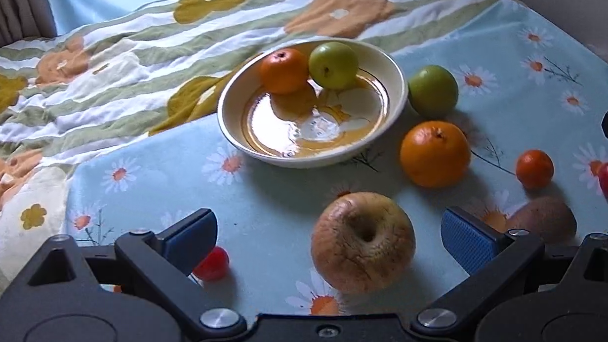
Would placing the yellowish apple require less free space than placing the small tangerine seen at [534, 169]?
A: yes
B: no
B
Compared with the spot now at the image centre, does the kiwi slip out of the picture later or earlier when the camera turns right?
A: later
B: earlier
A
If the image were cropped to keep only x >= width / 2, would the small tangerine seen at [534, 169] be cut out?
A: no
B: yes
A
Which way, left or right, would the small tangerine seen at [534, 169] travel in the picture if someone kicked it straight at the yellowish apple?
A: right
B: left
B
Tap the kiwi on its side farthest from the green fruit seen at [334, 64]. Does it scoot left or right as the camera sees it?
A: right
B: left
B
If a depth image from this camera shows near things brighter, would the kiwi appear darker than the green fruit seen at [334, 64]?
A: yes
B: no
B
